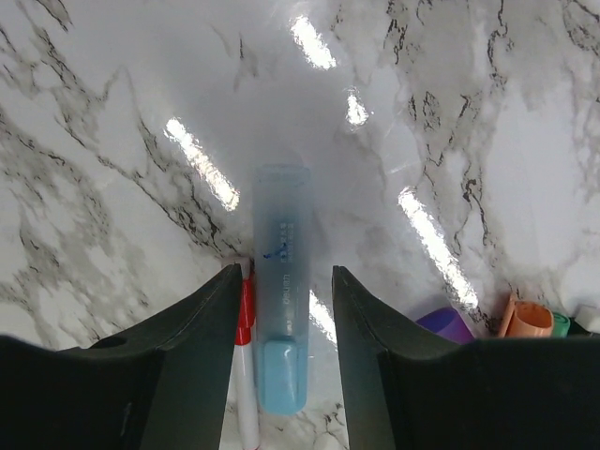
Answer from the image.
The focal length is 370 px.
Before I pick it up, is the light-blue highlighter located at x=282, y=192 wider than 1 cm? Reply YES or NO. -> YES.
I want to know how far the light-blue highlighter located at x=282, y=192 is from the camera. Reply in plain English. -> The estimated depth of the light-blue highlighter located at x=282, y=192 from the camera is 15.0 cm.
